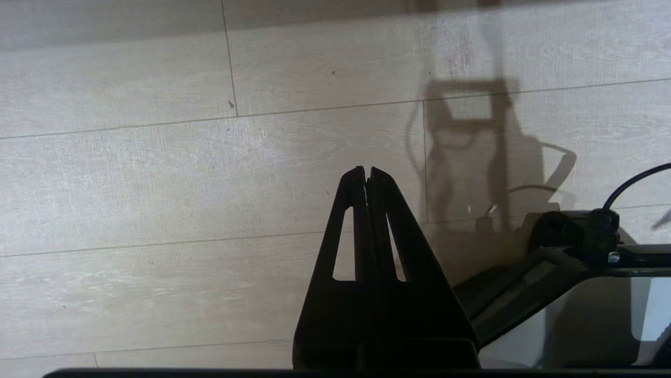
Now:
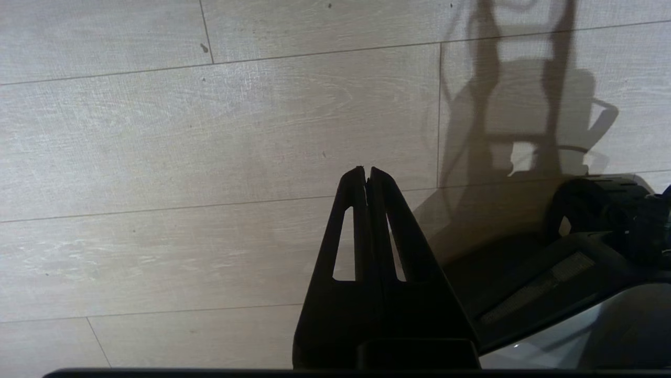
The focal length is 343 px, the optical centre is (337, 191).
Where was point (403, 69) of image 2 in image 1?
[393, 121]
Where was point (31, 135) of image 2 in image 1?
[77, 175]
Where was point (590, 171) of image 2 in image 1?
[561, 208]
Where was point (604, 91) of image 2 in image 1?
[561, 139]
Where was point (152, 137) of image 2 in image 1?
[180, 177]
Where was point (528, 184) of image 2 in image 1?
[507, 220]
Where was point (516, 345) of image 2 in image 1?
[496, 343]
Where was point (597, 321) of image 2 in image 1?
[563, 312]
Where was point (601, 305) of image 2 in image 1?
[562, 298]
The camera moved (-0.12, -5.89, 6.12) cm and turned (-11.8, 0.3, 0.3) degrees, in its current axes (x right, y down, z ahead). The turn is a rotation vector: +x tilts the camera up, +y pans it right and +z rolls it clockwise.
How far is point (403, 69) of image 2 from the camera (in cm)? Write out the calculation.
Same point in image 1: (393, 121)
Lens distortion: small
Corrected for the turn = (393, 121) rotated by (11.8, -0.3, -0.3) degrees = (394, 43)
Disparity in y = 43 - 69 = -26 px
Pixels from centre = 43 - 191 = -148 px
Depth = (focal length × move down - pixels from centre × move ahead) / disparity = (343 × (-5.89) - (-148) × 6.12) / (-26) = (-2020.27 - (-905.76)) / (-26) = -1114.51 / (-26) = 42.9 cm
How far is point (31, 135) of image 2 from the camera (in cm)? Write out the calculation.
Same point in image 1: (77, 175)
Lens distortion: small
Corrected for the turn = (77, 175) rotated by (11.8, -0.3, -0.3) degrees = (66, 104)
Disparity in x = 66 - 31 = 35 px
Pixels from centre = 66 - 337 = -271 px
Depth = (focal length × move right - pixels from centre × move ahead) / disparity = (343 × (-0.12) - (-271) × 6.12) / 35 = (-41.16 - (-1658.52)) / 35 = 1617.36 / 35 = 46.2 cm
